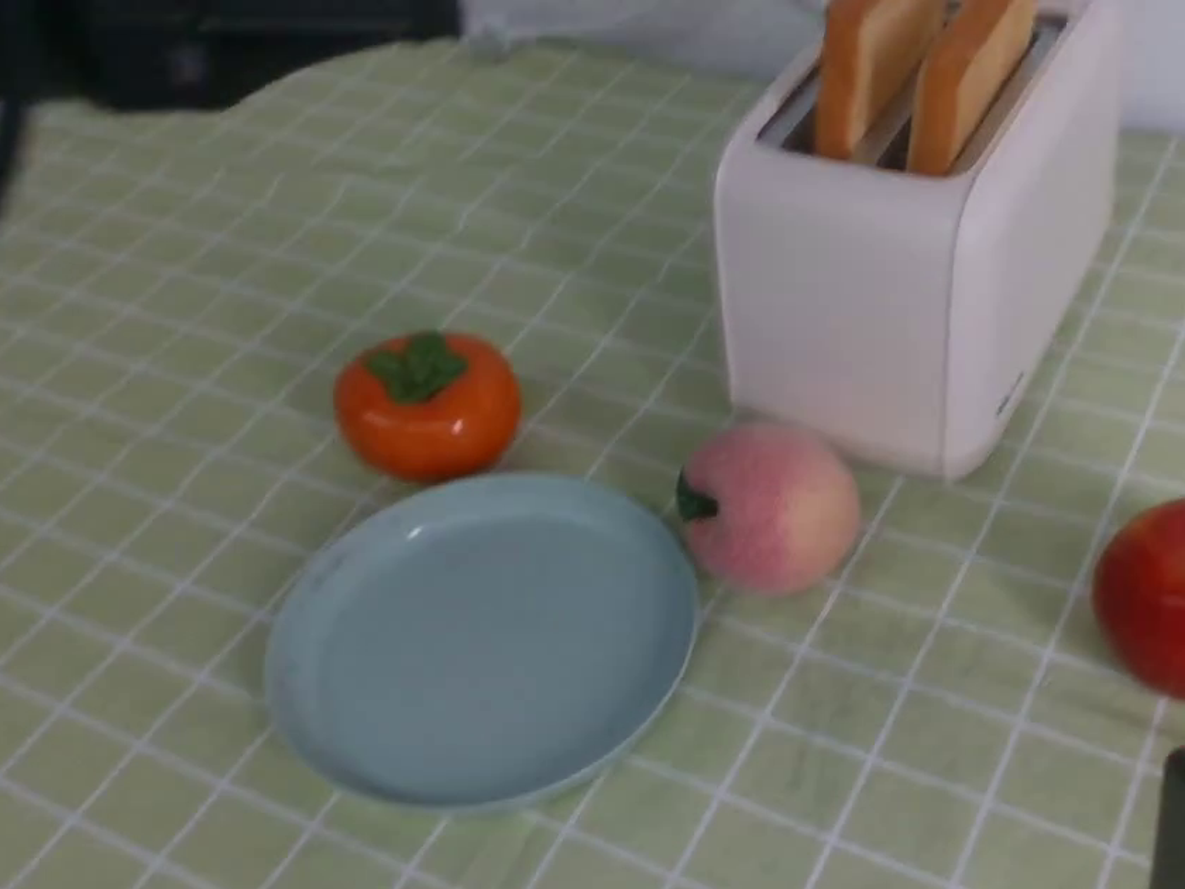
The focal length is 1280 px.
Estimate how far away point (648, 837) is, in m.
0.497
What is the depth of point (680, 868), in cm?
48.7
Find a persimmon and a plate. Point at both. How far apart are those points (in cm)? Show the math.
Persimmon: pixel (425, 390), depth ≈ 60.8 cm
Plate: pixel (487, 623), depth ≈ 57.5 cm
Difference across the image ≈ 11.4 cm
Depth difference = 60.8 - 57.5 = 3.3 cm
Total distance = sqrt(difference across the image^2 + depth difference^2) = sqrt(11.4^2 + 3.3^2) = 11.9 cm
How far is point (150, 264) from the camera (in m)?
0.827
